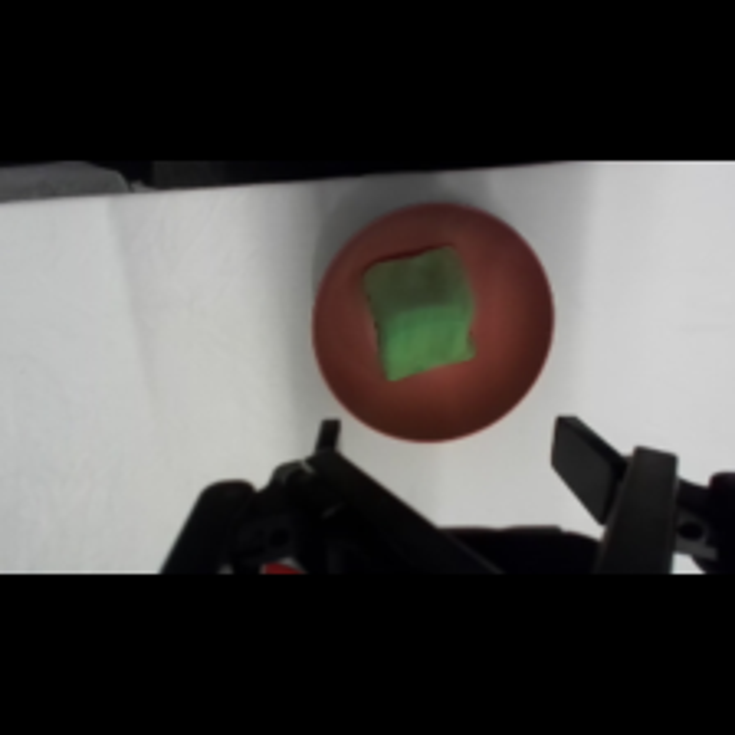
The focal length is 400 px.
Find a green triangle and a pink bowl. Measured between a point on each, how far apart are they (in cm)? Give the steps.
Green triangle: at (421, 316), depth: about 29.3 cm
Pink bowl: at (513, 388), depth: about 30.7 cm
Gap in the image plane: about 9.1 cm
Depth gap = 30.7 - 29.3 = 1.4 cm
Distance = sqrt(gap in the image plane^2 + depth gap^2) = sqrt(9.1^2 + 1.4^2) = 9.2 cm
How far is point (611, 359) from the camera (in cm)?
35.8
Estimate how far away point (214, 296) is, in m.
0.33
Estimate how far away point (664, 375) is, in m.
0.36
